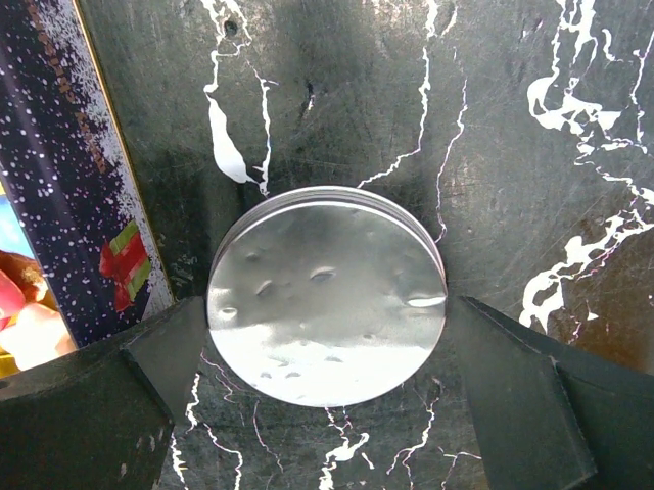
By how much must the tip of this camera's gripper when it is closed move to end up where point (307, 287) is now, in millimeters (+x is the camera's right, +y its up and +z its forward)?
(-7, 6, -1)

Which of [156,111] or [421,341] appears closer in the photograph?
[156,111]

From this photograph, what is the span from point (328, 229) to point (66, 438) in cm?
8.9

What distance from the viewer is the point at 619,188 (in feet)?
0.481

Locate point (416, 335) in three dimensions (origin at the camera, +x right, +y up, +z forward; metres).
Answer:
(0.032, -0.032, 0.156)

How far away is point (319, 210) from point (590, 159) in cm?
9.0

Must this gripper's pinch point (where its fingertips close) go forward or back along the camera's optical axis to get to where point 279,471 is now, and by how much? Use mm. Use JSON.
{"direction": "forward", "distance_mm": 50}

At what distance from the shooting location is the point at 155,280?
5.71 inches

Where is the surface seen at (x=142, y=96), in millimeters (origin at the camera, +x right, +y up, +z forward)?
(-55, 44, 132)

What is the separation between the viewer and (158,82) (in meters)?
0.131

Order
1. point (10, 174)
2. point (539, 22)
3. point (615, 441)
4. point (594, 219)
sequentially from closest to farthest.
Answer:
point (615, 441)
point (10, 174)
point (539, 22)
point (594, 219)

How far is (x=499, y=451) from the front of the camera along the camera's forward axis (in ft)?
0.352

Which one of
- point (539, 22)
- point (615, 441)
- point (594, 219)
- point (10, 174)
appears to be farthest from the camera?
point (594, 219)

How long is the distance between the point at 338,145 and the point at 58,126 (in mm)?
75

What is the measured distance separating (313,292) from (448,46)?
0.086 meters

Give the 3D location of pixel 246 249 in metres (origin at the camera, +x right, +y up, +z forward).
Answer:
(-0.026, -0.001, 0.143)

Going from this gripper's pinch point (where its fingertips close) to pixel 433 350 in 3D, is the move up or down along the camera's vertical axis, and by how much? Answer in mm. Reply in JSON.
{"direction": "down", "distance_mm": 21}

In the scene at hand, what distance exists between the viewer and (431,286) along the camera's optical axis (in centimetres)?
14.8

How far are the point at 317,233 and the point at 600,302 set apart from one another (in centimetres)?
11.3

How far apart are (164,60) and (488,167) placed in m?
0.105

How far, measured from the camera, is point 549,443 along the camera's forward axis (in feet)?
0.271

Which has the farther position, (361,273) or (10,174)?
(361,273)

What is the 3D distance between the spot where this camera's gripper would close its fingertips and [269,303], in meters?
0.020

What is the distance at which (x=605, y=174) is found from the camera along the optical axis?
14.5cm

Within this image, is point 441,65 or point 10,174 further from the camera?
point 441,65

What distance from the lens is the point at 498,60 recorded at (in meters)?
0.130

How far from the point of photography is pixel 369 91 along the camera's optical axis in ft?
0.436
